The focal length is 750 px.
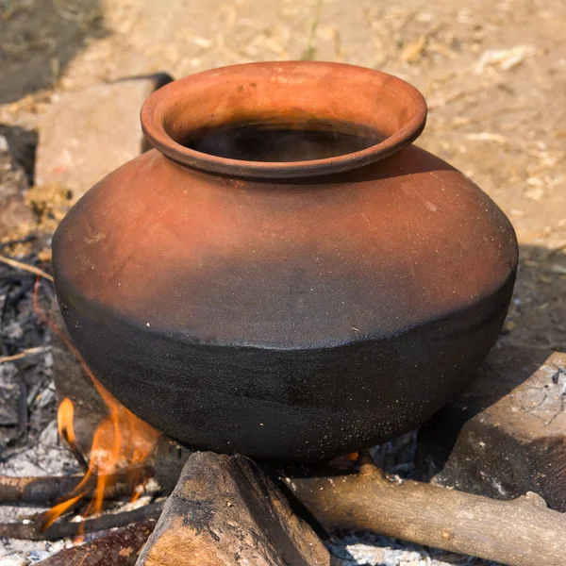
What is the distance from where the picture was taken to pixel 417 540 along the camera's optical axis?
218 cm

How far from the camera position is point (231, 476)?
77.0 inches

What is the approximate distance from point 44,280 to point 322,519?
6.16ft

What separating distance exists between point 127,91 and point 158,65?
1834 mm

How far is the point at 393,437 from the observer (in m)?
2.12

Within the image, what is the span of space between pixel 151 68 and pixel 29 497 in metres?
4.44

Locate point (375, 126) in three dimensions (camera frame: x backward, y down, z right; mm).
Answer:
(-2262, -470, 280)

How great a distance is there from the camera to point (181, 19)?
6859 millimetres

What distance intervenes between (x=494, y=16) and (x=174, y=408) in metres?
5.52

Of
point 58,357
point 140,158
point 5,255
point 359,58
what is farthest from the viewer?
point 359,58

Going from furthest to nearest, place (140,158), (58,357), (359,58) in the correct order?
(359,58) → (58,357) → (140,158)

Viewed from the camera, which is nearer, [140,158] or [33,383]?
[140,158]

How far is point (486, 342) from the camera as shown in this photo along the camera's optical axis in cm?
202

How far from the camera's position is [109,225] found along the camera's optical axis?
203 cm

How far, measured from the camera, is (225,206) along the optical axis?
6.17ft

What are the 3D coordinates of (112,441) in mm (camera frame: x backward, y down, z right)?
(-2713, 571, -615)

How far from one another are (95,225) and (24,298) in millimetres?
1560

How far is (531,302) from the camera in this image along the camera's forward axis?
3631 millimetres

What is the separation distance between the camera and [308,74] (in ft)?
7.64

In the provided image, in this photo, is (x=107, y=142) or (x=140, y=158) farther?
(x=107, y=142)

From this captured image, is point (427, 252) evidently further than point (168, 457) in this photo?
No

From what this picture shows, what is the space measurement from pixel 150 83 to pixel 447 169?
8.98 feet

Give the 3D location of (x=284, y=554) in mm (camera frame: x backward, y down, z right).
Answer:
(-1922, 694, 4)
